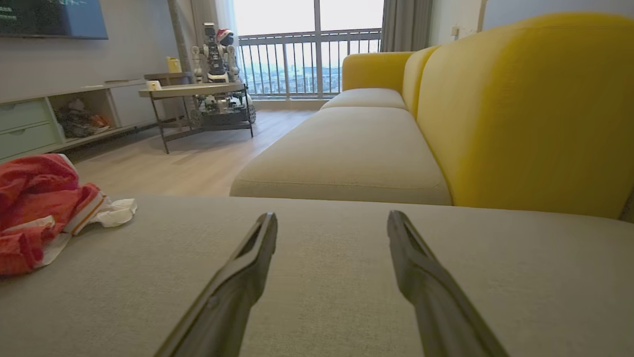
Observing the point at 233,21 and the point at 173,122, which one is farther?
the point at 233,21

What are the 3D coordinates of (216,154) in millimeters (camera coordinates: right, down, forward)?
(-698, -168, 1949)

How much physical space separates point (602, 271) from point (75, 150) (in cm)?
298.4

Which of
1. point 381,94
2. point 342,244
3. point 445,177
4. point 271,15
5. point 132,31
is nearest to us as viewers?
point 342,244

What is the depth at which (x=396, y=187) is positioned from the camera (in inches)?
24.36

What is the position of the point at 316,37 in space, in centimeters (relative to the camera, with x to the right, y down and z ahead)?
(-0.8, -166.1, 324.5)

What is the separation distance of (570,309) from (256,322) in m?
0.278

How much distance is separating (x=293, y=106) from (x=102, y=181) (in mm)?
2292

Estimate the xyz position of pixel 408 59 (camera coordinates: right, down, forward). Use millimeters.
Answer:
(746, -972, 2215)

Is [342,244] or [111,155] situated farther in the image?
[111,155]

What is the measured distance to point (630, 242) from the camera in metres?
0.320

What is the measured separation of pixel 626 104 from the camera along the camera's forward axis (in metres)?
0.390

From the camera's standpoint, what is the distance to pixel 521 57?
1.429 ft

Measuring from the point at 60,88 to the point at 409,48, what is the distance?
309.4cm

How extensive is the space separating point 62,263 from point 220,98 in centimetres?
263.4

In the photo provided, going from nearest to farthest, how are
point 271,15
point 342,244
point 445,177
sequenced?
point 342,244, point 445,177, point 271,15

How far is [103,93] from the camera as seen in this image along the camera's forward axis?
2.082 m

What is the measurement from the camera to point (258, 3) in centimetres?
328.6

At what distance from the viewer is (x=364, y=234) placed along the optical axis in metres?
0.357

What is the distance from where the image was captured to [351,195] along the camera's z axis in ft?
2.101

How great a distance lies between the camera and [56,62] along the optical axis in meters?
1.973

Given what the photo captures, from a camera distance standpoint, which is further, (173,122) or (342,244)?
(173,122)

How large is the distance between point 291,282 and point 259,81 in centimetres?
363.7
